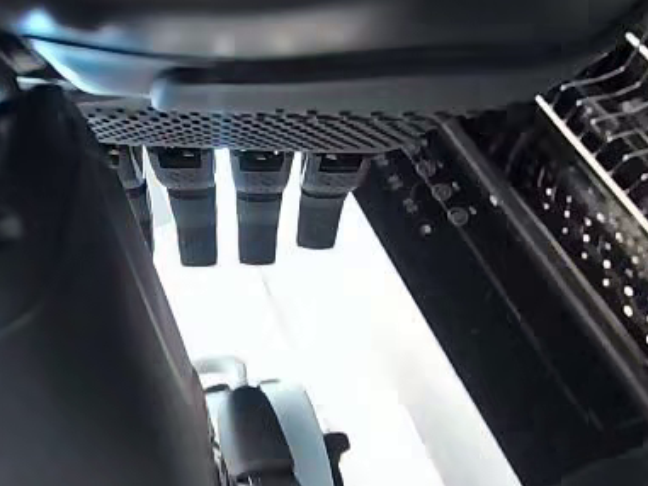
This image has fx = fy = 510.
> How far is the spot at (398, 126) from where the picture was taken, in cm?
8.1
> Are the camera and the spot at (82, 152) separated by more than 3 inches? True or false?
False
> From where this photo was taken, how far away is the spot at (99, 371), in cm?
5.8
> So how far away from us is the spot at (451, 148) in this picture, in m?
0.476
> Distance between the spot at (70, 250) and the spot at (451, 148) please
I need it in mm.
453
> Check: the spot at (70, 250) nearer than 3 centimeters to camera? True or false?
False
